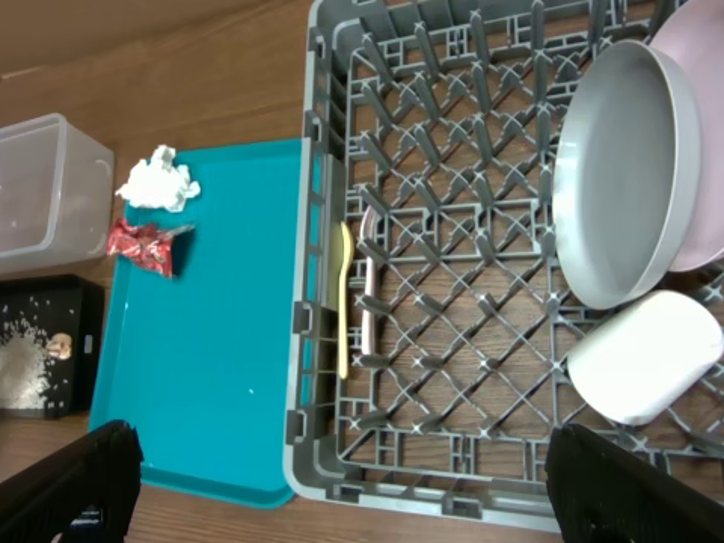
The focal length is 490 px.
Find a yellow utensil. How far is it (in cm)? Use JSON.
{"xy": [344, 228], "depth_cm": 50.8}
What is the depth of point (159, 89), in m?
0.714
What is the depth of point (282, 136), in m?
0.614
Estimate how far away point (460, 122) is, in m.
0.495
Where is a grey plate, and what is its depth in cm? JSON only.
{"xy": [629, 148], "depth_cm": 35.0}
